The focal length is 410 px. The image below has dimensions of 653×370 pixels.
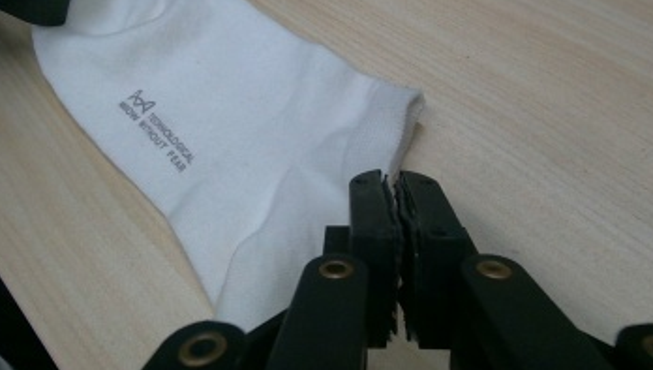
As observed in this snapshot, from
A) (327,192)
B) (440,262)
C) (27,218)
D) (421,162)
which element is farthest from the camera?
(27,218)

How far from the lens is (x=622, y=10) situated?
0.446ft

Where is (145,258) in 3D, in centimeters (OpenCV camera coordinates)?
(-5.9, 2.4, 13.7)

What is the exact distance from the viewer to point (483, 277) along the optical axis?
67 millimetres

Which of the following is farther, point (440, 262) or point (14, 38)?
point (14, 38)

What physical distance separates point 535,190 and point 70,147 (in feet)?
0.547

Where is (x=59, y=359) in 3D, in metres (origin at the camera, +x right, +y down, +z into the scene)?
(-0.081, 0.053, 0.130)

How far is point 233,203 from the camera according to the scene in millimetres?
137

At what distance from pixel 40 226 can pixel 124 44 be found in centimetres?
7.5

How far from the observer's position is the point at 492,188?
0.400ft

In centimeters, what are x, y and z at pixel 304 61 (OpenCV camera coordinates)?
(-0.8, -4.6, 15.0)

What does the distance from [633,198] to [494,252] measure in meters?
0.044

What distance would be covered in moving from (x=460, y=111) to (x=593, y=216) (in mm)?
51

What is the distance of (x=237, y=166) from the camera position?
0.143 m

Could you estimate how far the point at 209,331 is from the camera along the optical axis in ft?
0.197

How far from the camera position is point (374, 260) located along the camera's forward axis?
76 mm

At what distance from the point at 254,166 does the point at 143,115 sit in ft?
0.173

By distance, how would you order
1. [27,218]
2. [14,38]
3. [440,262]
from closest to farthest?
[440,262] → [27,218] → [14,38]

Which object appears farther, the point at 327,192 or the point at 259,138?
the point at 259,138

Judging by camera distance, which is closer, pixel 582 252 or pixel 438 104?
pixel 582 252

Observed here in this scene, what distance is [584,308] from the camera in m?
0.105

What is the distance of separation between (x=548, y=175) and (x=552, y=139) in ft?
0.041

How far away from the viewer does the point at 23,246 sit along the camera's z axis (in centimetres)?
14.8
